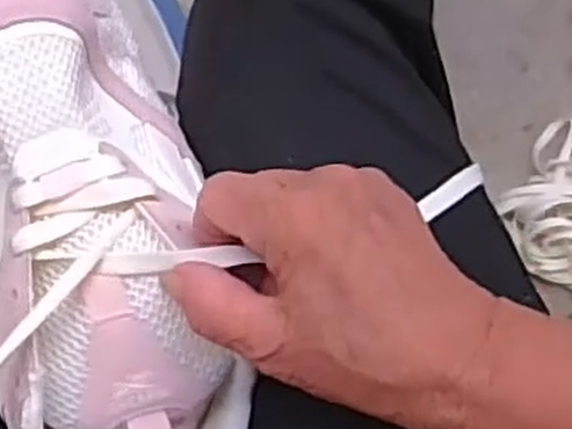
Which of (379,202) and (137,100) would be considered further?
(137,100)

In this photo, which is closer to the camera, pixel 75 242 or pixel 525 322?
pixel 525 322

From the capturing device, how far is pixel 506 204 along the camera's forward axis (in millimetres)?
747

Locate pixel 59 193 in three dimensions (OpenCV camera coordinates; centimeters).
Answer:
(-8.3, -0.8, 33.2)

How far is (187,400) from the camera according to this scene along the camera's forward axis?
0.344 meters

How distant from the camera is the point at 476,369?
0.936 ft

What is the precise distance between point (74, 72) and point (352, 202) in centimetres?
11.6

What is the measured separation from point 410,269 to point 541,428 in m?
0.060

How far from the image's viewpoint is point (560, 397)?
0.279m

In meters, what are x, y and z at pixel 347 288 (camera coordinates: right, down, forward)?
(0.019, 0.023, 0.285)

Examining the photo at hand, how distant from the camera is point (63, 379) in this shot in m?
0.344

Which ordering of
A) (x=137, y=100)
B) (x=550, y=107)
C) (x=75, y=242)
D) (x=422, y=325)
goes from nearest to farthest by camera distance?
(x=422, y=325) → (x=75, y=242) → (x=137, y=100) → (x=550, y=107)

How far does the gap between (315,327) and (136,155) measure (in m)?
0.112

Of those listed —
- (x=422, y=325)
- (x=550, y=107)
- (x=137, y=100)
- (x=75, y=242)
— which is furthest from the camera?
(x=550, y=107)

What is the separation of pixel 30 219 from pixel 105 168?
33 mm

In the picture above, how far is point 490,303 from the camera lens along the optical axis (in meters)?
0.303

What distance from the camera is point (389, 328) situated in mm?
285

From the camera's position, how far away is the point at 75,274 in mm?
324

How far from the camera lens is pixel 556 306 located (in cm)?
77.6

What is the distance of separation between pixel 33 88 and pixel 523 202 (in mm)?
498

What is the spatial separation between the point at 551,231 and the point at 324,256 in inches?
19.61

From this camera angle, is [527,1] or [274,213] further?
[527,1]

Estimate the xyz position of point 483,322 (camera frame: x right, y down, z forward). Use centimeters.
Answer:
(6.2, 3.4, 29.5)
